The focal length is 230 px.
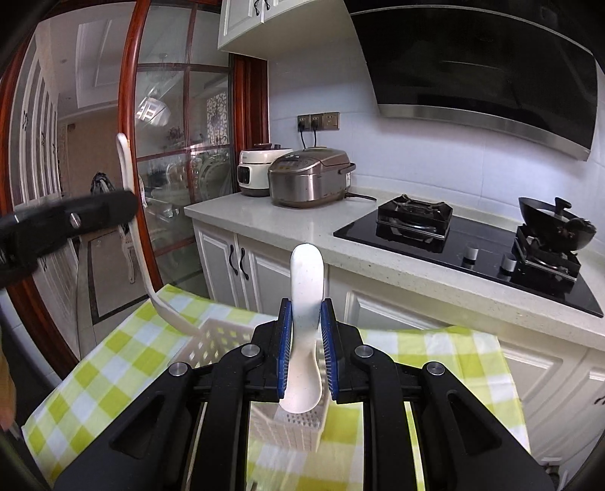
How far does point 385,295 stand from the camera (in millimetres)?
495

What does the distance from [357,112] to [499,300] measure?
944 millimetres

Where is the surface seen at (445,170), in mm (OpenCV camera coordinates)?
(569, -318, 775)

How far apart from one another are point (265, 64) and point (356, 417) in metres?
1.611

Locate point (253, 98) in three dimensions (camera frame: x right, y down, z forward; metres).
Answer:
(-0.310, -0.924, 1.181)

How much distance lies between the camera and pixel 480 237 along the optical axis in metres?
0.563

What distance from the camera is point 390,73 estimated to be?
609mm

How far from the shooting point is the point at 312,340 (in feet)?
0.391

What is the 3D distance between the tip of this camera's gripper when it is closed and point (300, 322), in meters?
0.013

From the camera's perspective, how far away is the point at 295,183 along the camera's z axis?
80.1 centimetres

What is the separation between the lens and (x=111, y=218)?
3.37 inches

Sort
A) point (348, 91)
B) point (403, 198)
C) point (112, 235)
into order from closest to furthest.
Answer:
point (403, 198) < point (348, 91) < point (112, 235)

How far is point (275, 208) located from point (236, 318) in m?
0.507

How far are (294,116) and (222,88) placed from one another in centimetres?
48.7

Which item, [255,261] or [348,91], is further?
[348,91]

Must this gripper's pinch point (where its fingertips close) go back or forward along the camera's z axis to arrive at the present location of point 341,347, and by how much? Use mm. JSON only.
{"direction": "back", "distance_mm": 48}

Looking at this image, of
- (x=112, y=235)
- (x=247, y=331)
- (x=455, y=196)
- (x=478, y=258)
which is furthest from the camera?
(x=112, y=235)

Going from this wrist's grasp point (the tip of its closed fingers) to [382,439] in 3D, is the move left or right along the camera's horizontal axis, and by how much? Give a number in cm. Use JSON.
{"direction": "right", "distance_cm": 1.8}

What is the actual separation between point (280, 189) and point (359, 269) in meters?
0.491

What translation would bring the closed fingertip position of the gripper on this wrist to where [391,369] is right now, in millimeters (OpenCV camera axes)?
(28, 3, -63)

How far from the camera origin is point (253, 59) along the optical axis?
3.477 ft

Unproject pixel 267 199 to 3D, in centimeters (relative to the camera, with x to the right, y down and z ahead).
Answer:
(-16.4, -22.1, 101.3)

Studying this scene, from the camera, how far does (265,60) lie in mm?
1056

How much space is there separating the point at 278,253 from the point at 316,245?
0.560 ft

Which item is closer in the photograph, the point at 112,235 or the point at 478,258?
the point at 478,258

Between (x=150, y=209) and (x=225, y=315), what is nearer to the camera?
(x=225, y=315)

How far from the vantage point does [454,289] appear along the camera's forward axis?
36.4 centimetres
